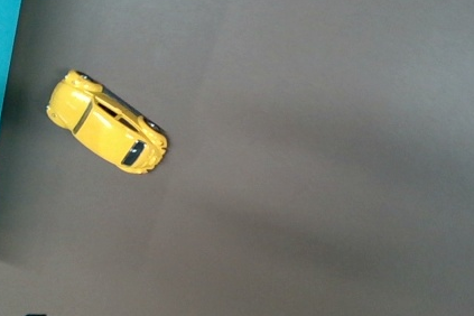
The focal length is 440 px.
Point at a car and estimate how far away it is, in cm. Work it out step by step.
Location: (107, 123)
Edges: (55, 87), (158, 163)
Size in the image = sqrt((158 - 55)^2 + (163 - 87)^2) = 128 px
Physical size: about 10.5 cm
Distance = focal length * physical size / size in the image = 440 * 10.5 / 128 = 36.1 cm
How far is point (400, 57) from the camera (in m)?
0.343
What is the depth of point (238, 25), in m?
0.347
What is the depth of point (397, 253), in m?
0.396
